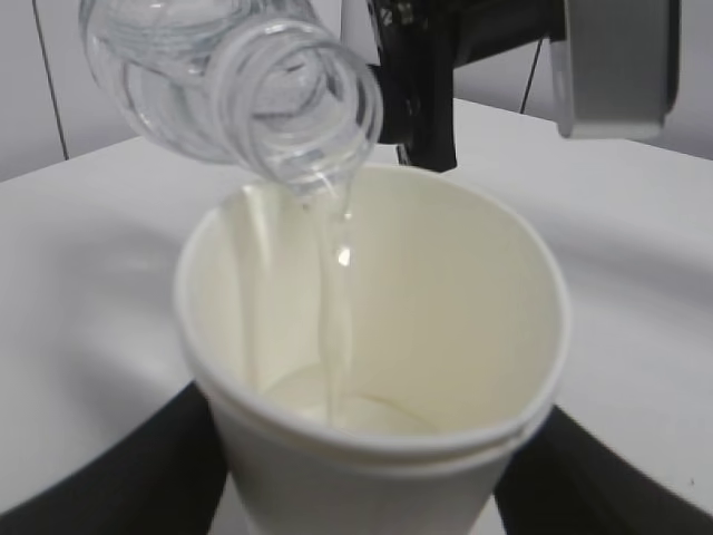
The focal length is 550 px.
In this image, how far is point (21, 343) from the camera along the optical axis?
0.798ft

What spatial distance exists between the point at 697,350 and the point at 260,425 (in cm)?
28.1

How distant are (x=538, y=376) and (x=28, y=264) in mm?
286

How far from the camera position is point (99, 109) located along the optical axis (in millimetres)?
438

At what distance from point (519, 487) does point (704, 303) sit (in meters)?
0.279

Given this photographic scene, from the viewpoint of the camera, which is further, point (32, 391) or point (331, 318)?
point (32, 391)

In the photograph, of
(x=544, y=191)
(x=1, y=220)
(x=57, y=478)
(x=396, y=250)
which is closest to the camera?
(x=396, y=250)

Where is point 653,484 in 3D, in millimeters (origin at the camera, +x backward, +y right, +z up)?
(-79, 42, -33)

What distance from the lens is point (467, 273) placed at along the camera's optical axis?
124mm

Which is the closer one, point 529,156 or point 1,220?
point 1,220

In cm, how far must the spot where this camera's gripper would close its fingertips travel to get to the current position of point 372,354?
2.7

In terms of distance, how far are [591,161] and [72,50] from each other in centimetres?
44.2

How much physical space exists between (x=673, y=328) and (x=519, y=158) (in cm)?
23.8

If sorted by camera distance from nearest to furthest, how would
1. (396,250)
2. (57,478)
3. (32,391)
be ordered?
(396,250) < (57,478) < (32,391)

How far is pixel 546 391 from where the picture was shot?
0.296ft

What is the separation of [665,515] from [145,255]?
291mm

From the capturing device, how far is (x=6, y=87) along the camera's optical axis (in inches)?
14.69

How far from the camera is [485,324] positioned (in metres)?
0.120

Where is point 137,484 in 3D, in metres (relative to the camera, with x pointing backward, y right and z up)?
(-0.075, -0.030, -0.032)

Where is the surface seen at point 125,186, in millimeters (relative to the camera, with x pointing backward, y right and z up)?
(-382, -160, 44)

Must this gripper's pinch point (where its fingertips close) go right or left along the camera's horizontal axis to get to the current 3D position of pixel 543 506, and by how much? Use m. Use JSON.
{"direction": "right", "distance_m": 0.028}

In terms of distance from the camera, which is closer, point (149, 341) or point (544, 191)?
point (149, 341)

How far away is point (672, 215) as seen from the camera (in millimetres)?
421

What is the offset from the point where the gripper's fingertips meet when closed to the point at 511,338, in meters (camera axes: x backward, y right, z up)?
(0.009, 0.029, 0.014)

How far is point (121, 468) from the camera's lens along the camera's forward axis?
3.10 inches

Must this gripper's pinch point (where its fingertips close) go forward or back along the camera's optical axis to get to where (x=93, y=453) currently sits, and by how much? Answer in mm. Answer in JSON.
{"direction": "forward", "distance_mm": 79}

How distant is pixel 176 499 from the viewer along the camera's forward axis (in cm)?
8.6
